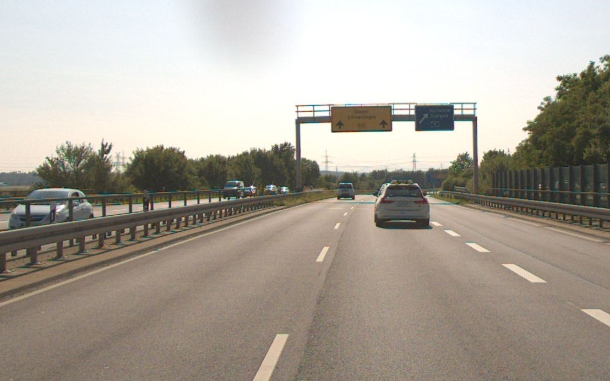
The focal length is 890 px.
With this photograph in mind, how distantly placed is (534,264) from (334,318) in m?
7.74

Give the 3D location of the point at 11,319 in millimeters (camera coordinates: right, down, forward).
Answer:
(-3230, 1364, 10283)

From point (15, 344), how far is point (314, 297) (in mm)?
4372

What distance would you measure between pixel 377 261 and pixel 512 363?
10.0 metres

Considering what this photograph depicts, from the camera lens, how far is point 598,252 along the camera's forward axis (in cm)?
1944

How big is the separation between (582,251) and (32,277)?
11748 mm

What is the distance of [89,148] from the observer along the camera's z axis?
3134 inches

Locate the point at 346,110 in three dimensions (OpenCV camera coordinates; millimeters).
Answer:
(3550, -6510, 76390)

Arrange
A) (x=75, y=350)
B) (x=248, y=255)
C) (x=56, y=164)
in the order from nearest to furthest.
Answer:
1. (x=75, y=350)
2. (x=248, y=255)
3. (x=56, y=164)

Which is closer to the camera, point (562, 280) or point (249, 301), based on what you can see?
point (249, 301)

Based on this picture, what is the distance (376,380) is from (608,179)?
25.7 metres

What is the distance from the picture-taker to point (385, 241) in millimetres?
23080

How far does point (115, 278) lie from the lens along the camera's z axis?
14.6 metres

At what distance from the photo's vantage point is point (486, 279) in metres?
14.1

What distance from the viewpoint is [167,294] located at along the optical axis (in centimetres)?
1254

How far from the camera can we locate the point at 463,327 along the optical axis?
31.0 ft

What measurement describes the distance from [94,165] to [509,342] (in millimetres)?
74475

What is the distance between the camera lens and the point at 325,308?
11078mm

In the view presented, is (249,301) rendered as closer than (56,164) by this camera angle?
Yes

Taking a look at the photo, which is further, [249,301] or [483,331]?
[249,301]

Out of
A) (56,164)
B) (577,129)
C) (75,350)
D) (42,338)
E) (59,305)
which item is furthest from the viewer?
(56,164)

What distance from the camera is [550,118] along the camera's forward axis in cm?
7624

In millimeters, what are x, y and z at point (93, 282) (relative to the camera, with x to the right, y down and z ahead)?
(-3223, 1345, 14081)
